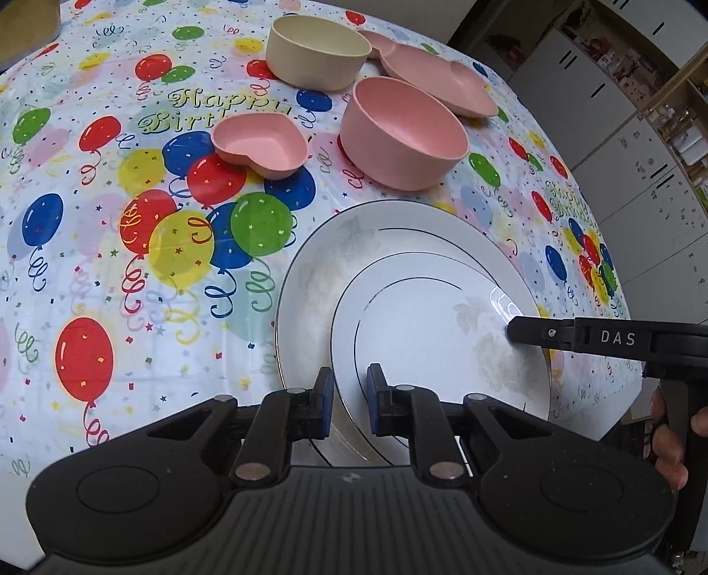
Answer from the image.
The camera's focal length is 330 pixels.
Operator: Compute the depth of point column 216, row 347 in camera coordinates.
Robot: 175 mm.
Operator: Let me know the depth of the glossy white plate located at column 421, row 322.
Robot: 196 mm.
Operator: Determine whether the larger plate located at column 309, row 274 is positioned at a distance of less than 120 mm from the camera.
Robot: No.
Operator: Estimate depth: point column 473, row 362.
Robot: 196 mm.
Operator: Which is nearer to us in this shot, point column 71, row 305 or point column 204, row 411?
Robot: Point column 204, row 411.
